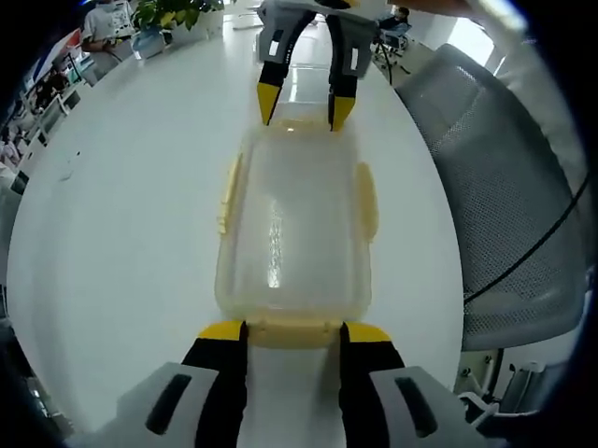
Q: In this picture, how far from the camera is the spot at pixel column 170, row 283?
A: ~0.128 m.
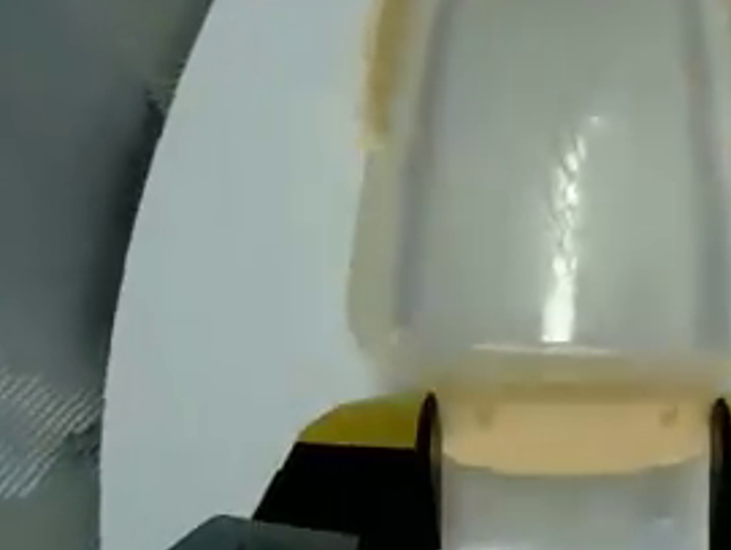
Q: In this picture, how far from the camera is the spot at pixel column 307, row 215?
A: ~0.207 m.
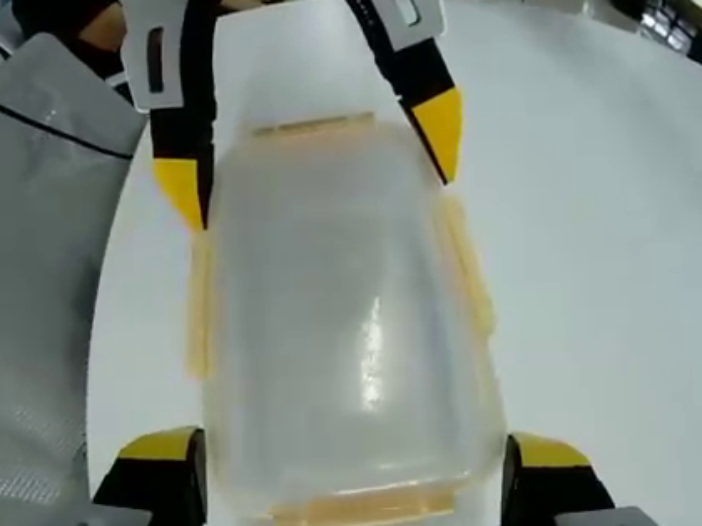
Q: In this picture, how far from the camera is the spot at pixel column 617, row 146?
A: ~0.262 m.
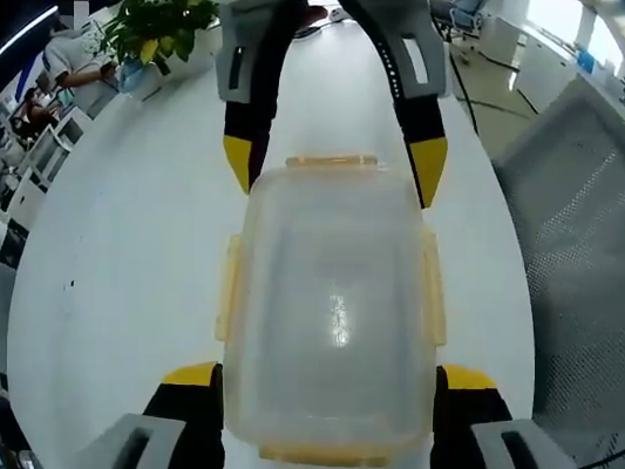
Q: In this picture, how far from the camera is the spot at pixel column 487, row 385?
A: ~0.065 m.
